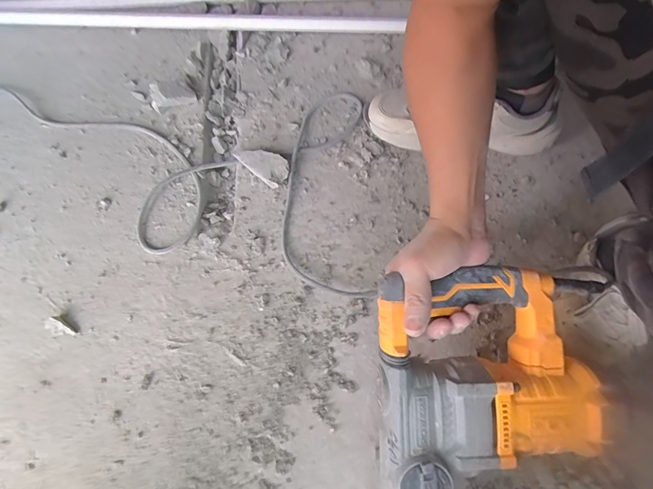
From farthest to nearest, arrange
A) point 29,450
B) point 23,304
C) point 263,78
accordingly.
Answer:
point 263,78
point 23,304
point 29,450

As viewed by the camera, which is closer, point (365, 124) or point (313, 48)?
point (365, 124)

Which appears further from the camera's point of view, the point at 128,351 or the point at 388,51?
the point at 388,51

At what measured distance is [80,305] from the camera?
1.727ft

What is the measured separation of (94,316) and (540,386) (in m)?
0.555

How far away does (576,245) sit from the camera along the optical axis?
529 mm

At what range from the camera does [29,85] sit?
29.14 inches

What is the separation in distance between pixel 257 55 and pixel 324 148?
243mm

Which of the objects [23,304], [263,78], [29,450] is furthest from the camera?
[263,78]

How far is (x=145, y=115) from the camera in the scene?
2.167 ft

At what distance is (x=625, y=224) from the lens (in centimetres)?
45.6

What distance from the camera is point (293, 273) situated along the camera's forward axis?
1.731ft

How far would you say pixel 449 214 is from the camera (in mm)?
362

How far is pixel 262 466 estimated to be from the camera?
445 mm

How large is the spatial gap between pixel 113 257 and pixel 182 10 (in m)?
0.485

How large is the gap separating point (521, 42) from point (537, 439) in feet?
1.381

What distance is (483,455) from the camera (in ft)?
1.113

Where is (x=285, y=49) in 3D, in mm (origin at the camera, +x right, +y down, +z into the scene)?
(-76, -364, 690)

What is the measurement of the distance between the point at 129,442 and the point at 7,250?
1.167ft

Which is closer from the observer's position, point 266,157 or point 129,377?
point 129,377

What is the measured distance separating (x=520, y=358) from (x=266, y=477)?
319 millimetres

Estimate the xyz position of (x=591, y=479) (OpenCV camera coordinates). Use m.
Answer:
(0.303, 0.268, 0.423)

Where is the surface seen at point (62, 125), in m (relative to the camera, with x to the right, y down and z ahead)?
(-0.468, -0.211, 0.658)
